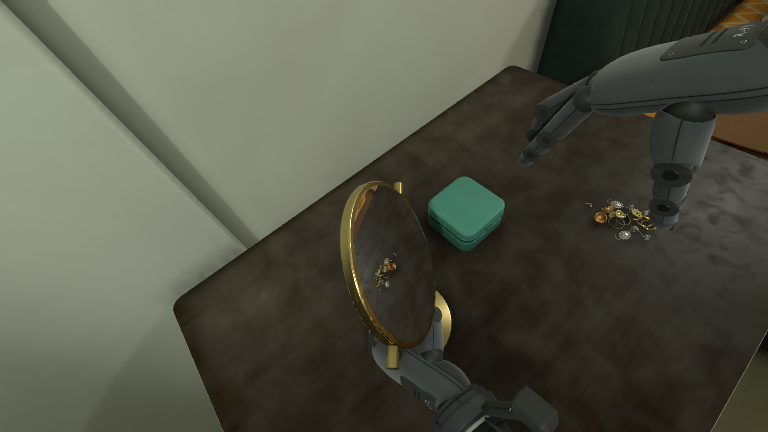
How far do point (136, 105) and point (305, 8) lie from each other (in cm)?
26.0

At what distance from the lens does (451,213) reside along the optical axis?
0.49 metres

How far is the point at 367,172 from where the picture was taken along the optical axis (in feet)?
2.08

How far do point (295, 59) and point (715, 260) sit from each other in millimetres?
682

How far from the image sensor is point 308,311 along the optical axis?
48.2 centimetres

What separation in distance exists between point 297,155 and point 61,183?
1.059 ft

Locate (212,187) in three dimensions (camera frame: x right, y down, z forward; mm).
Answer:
(-283, -47, 517)

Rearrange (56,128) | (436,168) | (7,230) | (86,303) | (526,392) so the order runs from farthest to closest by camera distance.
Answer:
(436,168) > (86,303) > (7,230) > (56,128) > (526,392)

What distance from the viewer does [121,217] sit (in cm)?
40.8

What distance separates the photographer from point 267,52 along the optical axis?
45.1cm

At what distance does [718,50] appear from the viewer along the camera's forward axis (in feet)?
0.57

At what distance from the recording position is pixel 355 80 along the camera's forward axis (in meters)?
0.58

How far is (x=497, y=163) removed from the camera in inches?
23.76

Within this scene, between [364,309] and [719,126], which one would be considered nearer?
[364,309]

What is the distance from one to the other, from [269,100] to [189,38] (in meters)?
0.13

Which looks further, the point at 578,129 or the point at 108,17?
the point at 578,129

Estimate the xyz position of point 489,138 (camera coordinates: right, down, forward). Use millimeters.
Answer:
(217, -160, 644)

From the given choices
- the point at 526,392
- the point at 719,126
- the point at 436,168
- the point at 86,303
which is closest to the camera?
the point at 526,392

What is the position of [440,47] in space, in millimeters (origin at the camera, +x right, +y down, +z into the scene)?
(122, -364, 676)

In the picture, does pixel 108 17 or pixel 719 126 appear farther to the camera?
pixel 719 126

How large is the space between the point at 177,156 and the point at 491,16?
28.33 inches

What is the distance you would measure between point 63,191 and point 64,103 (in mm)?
103

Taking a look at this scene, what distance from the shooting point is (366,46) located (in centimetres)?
55.4
